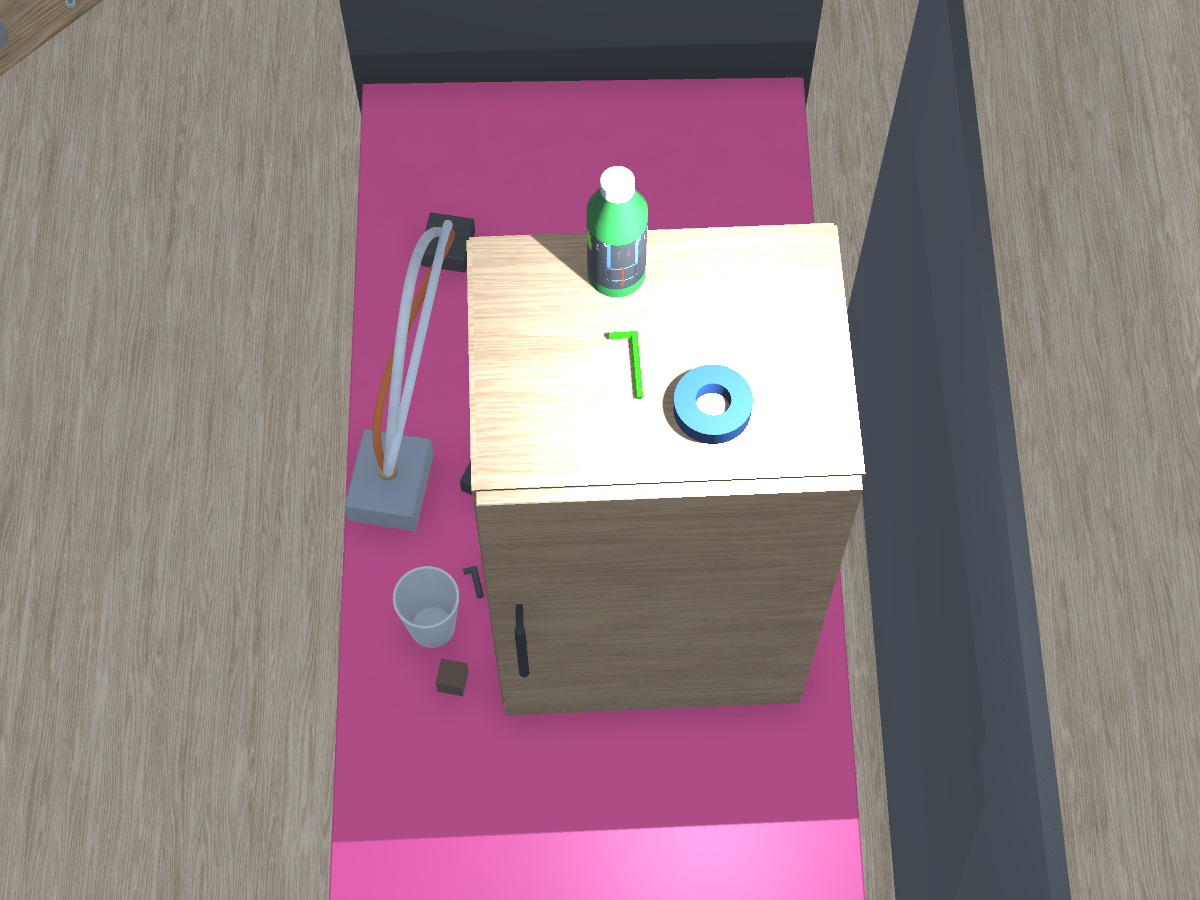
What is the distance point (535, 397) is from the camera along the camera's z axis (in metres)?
1.775

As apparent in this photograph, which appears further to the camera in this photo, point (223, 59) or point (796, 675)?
point (223, 59)

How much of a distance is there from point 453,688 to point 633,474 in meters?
0.620

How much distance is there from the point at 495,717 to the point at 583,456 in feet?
2.041

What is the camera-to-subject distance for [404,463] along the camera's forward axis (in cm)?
236.8

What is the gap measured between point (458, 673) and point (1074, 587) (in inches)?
48.14

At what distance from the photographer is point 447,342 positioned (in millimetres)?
2493

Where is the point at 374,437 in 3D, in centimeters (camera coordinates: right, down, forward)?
(-26.8, -1.5, 233.3)

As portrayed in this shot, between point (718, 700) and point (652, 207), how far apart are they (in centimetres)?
68.9

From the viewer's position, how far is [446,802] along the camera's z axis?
7.342ft

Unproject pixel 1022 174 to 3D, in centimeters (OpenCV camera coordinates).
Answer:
(73.7, -48.0, 341.6)

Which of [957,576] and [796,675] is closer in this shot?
[796,675]

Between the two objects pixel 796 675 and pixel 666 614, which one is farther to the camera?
pixel 796 675

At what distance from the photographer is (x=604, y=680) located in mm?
2180

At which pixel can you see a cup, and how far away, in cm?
(427,605), 233.0 cm

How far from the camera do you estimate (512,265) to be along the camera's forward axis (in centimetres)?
183.4

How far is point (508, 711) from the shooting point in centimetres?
226.5

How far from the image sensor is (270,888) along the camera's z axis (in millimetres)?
2883
